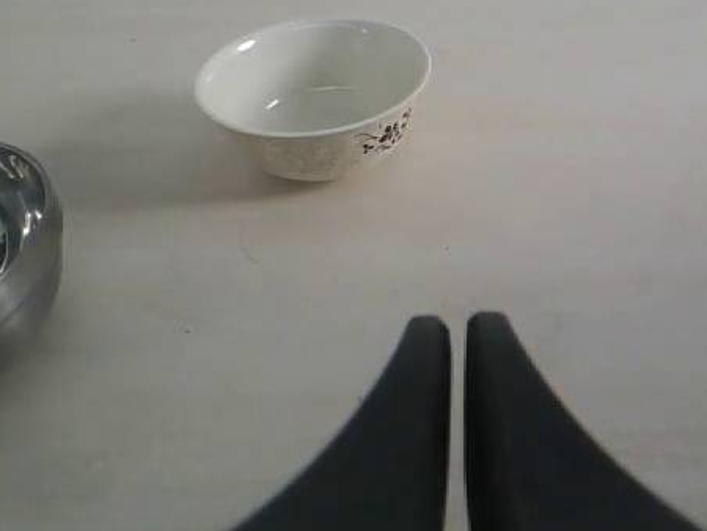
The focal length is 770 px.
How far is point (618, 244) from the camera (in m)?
0.382
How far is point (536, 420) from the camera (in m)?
0.085
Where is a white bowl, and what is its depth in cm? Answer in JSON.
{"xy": [315, 93], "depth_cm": 47.4}
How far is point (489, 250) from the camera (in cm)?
37.9
